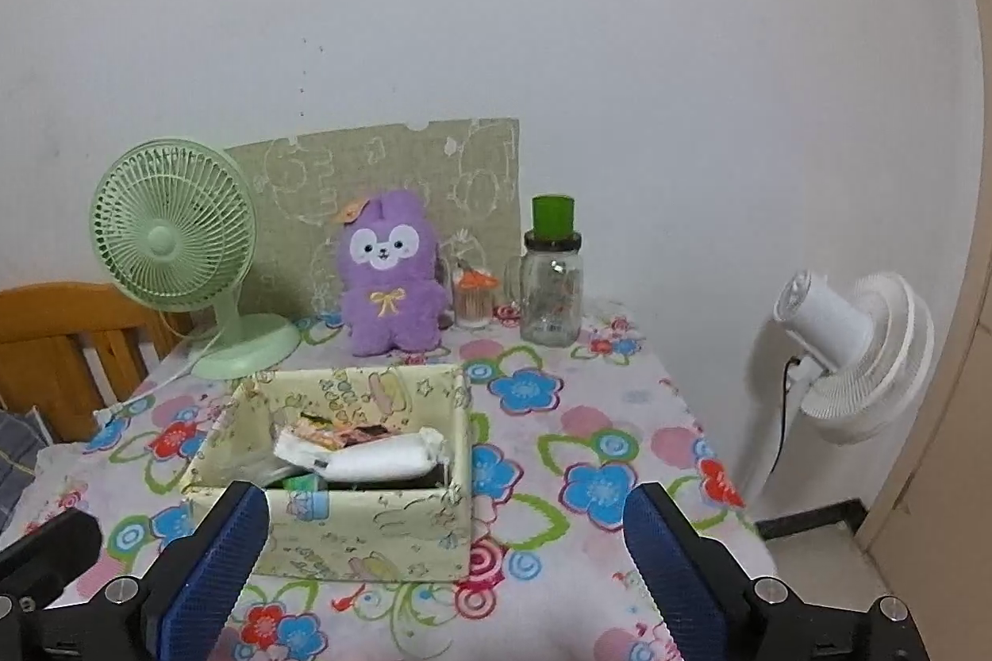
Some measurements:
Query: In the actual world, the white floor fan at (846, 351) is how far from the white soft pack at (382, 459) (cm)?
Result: 68.2cm
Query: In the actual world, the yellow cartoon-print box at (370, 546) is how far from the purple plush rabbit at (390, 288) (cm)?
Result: 37.3cm
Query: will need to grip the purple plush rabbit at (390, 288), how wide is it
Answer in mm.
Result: 123mm
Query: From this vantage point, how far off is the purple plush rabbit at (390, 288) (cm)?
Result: 61.1cm
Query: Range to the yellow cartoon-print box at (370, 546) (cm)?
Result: 30.4cm
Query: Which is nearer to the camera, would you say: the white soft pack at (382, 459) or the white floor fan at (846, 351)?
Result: the white soft pack
